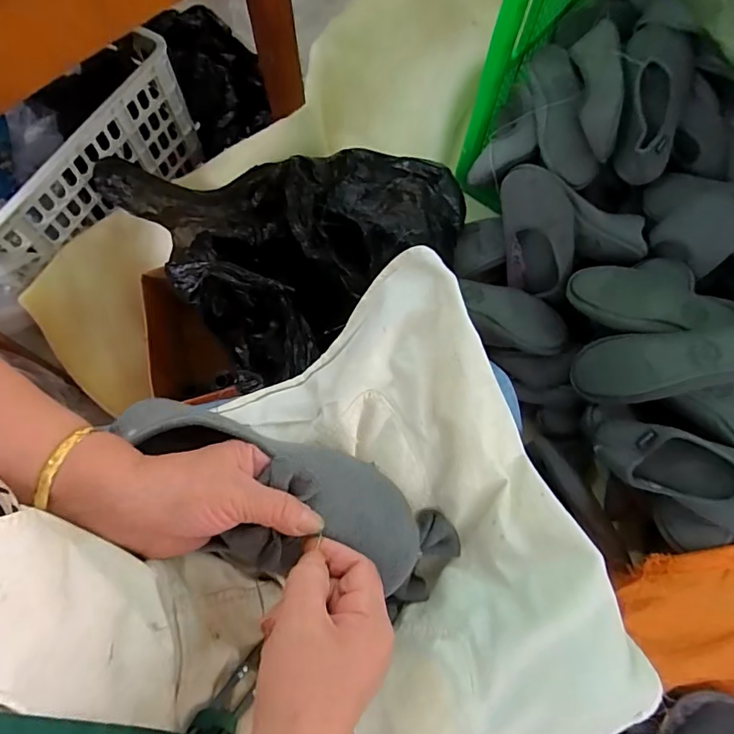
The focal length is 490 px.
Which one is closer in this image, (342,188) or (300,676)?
(300,676)

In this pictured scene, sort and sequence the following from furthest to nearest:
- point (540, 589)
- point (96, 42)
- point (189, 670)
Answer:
point (96, 42) > point (540, 589) > point (189, 670)

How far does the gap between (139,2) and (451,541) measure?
57.8 centimetres

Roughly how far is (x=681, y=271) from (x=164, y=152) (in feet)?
2.853

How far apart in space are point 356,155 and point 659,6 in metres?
0.483

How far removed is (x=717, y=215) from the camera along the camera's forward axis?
69.5cm

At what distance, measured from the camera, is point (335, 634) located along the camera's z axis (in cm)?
25.9

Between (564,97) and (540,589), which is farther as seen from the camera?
(564,97)

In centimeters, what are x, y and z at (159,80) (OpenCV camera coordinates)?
(-32.7, -45.2, 77.5)

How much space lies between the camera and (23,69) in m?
0.423

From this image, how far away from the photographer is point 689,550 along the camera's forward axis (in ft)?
2.039

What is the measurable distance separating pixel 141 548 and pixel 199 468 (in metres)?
0.058

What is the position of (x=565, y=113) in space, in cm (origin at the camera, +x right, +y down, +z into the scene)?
(29.6, -37.8, 73.2)

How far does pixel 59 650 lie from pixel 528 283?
30.46 inches

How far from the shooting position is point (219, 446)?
1.061ft

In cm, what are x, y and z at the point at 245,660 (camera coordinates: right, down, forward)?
(-8.8, 21.3, 35.6)

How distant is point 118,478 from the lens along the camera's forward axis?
283 mm

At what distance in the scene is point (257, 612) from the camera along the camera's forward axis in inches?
14.70

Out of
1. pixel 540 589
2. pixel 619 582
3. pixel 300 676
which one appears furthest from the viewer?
pixel 619 582

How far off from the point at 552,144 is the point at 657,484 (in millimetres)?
516

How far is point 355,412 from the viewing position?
378 millimetres

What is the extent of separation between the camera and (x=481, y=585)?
1.306ft

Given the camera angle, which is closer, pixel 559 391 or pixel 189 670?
pixel 189 670
